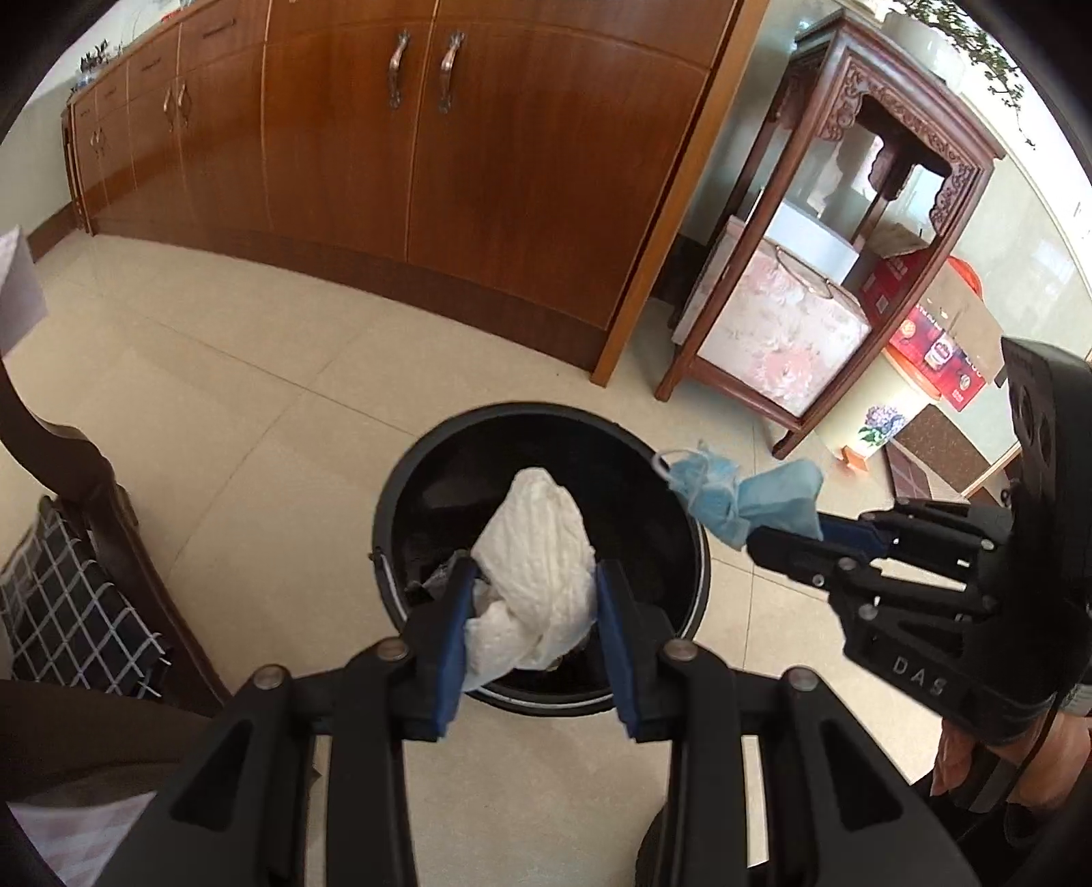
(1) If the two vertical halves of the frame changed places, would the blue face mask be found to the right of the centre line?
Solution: no
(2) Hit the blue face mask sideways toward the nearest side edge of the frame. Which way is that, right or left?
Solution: right
